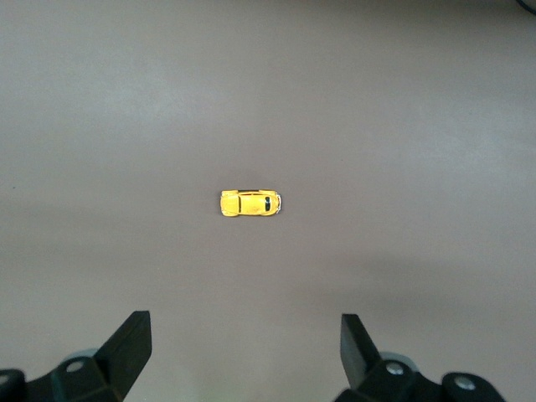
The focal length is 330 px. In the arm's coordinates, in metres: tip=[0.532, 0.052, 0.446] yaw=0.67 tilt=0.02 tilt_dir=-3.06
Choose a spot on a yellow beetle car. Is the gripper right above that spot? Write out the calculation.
Yellow beetle car: pixel (263, 203)
Spot straight below the gripper: (266, 212)
Gap right in the picture ≈ -0.006 m
Gap up in the picture ≈ 0.017 m
Picture right, in the arm's axes = (cos(yaw), sin(yaw)) = (cos(0.67), sin(0.67)) = (0.784, 0.621)
Picture up, in the arm's axes = (-sin(yaw), cos(yaw)) = (-0.621, 0.784)
Move = gap right · picture right + gap up · picture up = -0.006 · (0.784, 0.621) + 0.017 · (-0.621, 0.784) = (-0.015, 0.010) m
Goal = tip + move = (0.532, 0.052) + (-0.015, 0.010) = (0.517, 0.062) m
Length of the move = √((-0.015)² + 0.010²) = 0.018 m
Lined up (within 0.02 m)? 0.018 < 0.02, so yes
